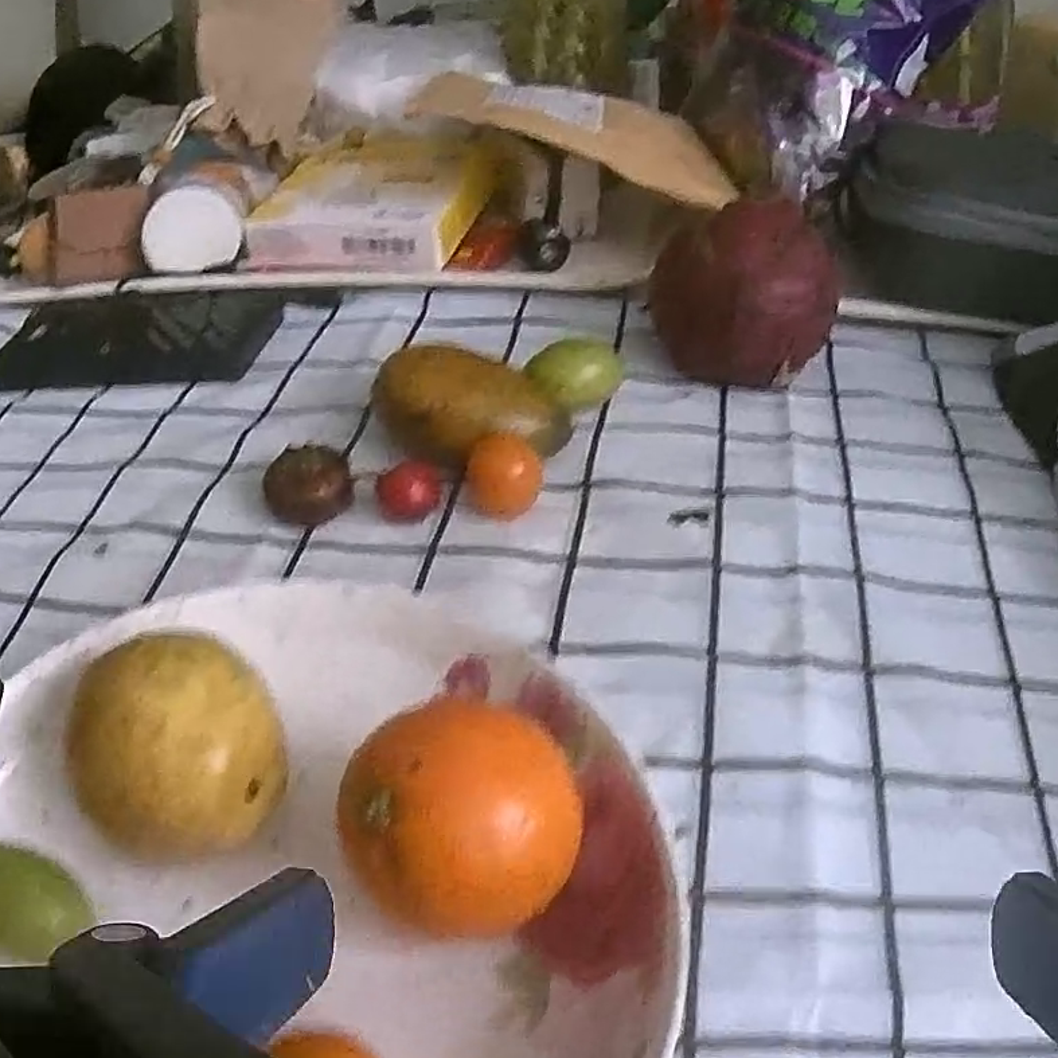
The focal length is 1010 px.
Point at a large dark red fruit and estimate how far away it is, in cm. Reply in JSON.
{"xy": [744, 307], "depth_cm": 36.6}
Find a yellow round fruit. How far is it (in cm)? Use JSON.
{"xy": [175, 744], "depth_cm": 19.9}
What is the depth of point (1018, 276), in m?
0.402
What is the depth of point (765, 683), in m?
0.287
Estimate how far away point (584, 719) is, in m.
0.235
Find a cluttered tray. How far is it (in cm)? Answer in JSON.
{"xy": [303, 239], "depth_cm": 45.7}
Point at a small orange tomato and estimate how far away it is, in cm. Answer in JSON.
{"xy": [500, 475], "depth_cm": 32.5}
